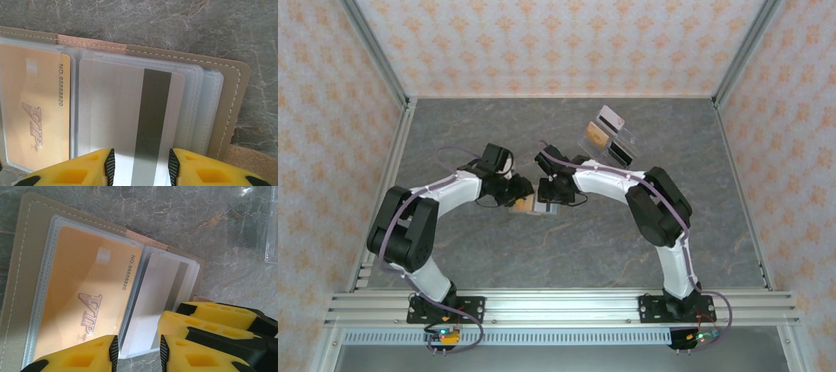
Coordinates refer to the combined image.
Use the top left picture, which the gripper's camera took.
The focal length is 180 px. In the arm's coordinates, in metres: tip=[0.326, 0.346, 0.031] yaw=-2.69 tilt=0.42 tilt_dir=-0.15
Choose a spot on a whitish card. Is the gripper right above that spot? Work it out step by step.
Whitish card: pixel (112, 108)
Where the gripper would land: (144, 153)
Offset right in the picture ≈ -0.018 m
Offset up in the picture ≈ 0.023 m
Picture right, in the arm's axes = (cos(yaw), sin(yaw)) = (cos(-2.69), sin(-2.69)) = (-0.900, -0.436)
Picture up, in the arm's axes = (-sin(yaw), cos(yaw)) = (0.436, -0.900)
Move = offset right × picture right + offset up × picture up = -0.018 × (-0.900, -0.436) + 0.023 × (0.436, -0.900) = (0.026, -0.013) m
New position = tip + move = (0.326, 0.346) + (0.026, -0.013) = (0.352, 0.333) m
Length of the move = √(0.026² + (-0.013)²) = 0.029 m
Lined up (within 0.02 m)? 0.029 ≥ 0.02, so no
